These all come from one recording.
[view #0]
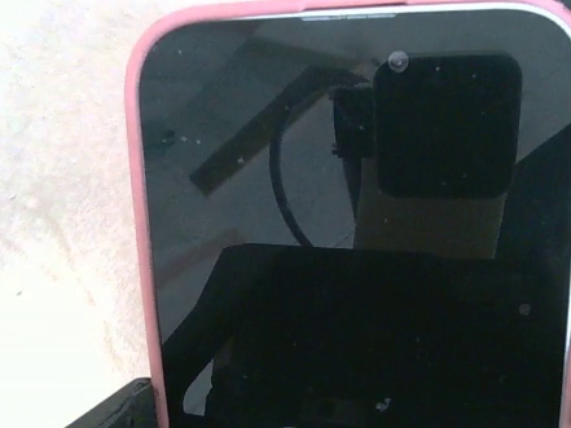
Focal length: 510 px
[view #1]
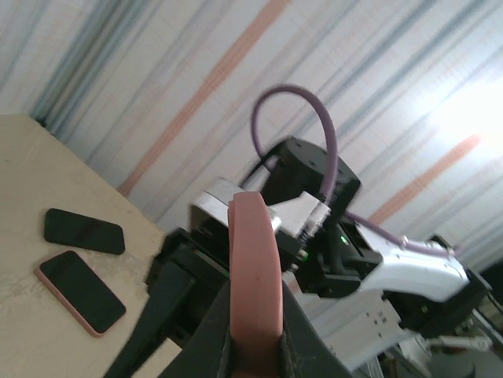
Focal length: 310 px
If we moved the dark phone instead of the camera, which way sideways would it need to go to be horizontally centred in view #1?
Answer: right
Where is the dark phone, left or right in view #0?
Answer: right
